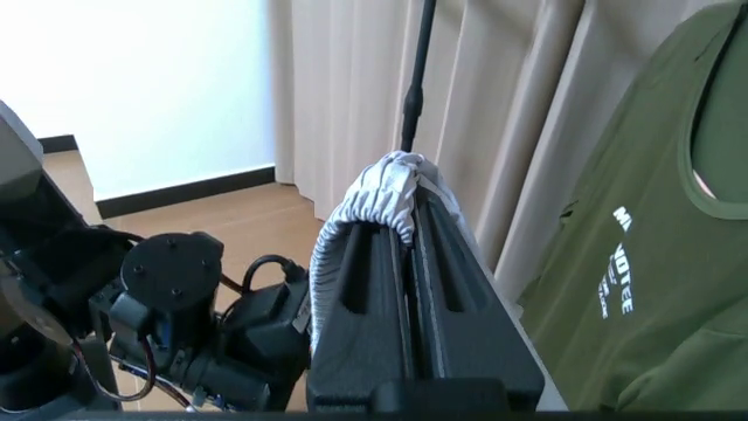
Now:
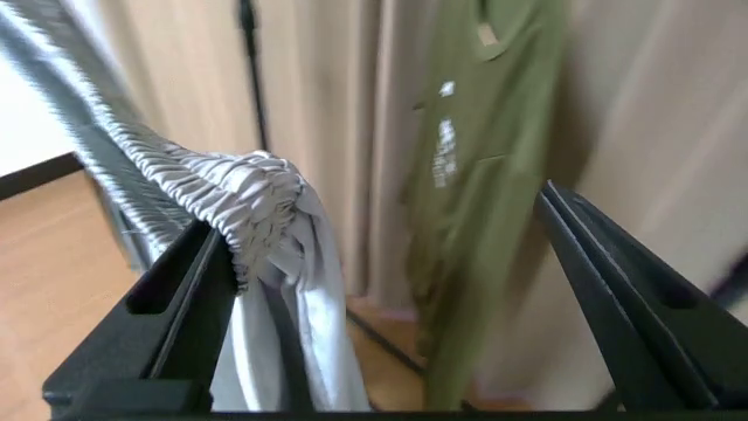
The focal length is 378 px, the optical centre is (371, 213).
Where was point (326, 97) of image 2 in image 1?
[471, 186]
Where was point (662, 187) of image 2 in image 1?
out of view
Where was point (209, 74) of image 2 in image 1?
[360, 140]
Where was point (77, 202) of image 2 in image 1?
[211, 220]
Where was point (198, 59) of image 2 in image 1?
[354, 125]
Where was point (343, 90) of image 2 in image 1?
[489, 183]
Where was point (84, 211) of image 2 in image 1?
[215, 228]
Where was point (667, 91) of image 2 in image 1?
out of view
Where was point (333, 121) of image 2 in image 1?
[471, 209]
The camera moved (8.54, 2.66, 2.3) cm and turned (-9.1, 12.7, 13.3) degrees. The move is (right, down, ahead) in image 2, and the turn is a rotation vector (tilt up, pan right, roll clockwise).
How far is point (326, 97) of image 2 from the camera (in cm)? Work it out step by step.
In image 1: (471, 186)
Lens distortion: small
Without the rotation = (471, 186) rotated by (9.1, -12.7, -13.3) degrees = (371, 114)
Shift in x = 371 - 326 = 45 px
Pixels from centre = 371 - 371 = 0 px
Depth = (focal length * move right - pixels from centre * move ahead) / shift = (378 * 8.54 - 0 * 2.3) / 45 = (3228.12 - 0) / 45 = 3228.12 / 45 = 71.7 cm
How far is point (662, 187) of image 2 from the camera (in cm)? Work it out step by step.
In image 1: out of view, so can't triangulate
Depth by eye ~ 47.5 cm
